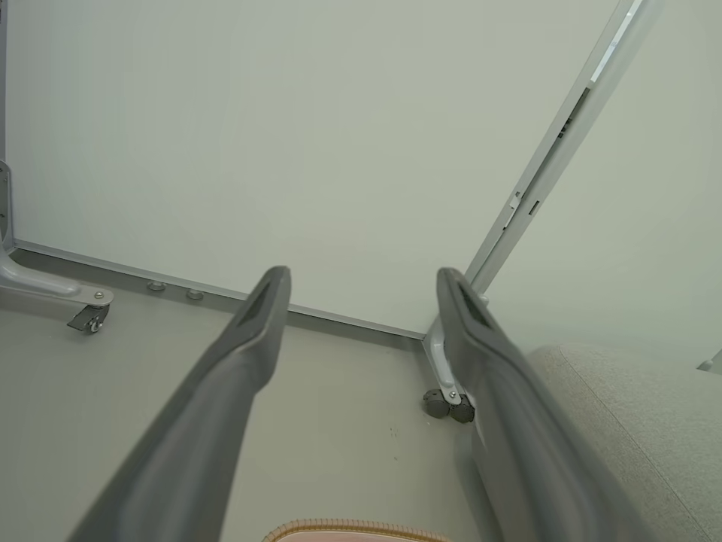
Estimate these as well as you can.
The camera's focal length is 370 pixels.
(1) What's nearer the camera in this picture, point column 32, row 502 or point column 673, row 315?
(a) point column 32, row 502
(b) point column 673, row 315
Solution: (a) point column 32, row 502
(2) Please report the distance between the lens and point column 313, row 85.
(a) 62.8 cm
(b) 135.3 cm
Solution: (a) 62.8 cm
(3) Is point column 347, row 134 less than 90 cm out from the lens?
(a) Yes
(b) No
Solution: (a) Yes
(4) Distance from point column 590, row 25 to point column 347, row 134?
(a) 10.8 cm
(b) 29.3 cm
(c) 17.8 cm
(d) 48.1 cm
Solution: (d) 48.1 cm
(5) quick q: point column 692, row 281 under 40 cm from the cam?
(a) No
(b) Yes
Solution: (a) No
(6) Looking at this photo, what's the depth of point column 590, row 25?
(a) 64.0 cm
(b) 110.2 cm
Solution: (a) 64.0 cm
